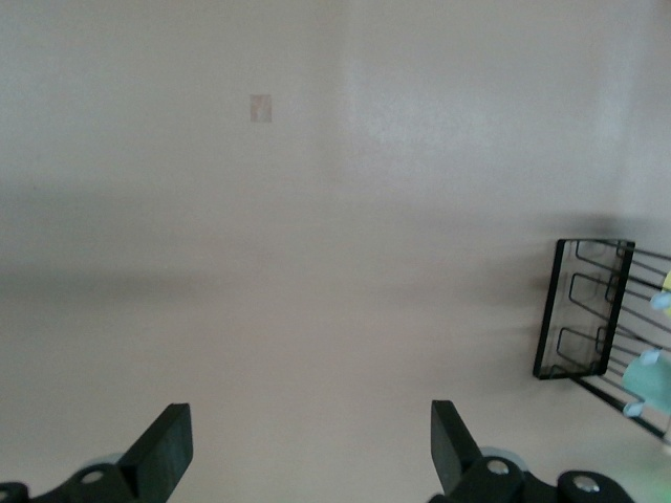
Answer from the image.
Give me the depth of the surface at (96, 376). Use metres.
approx. 0.490 metres
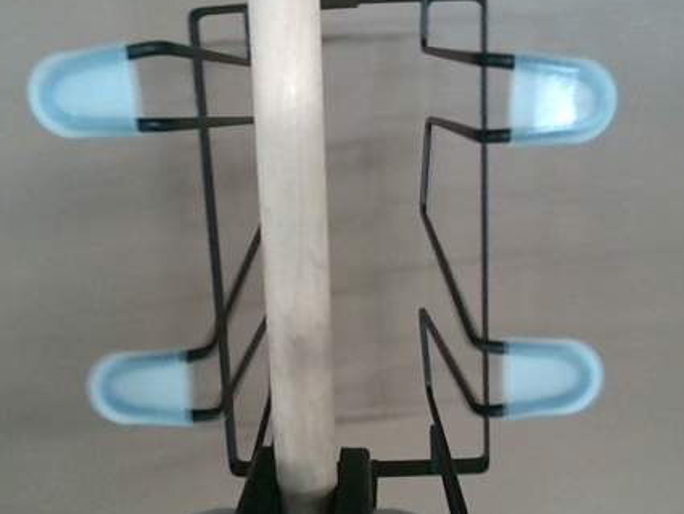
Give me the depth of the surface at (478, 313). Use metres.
approx. 0.396 metres
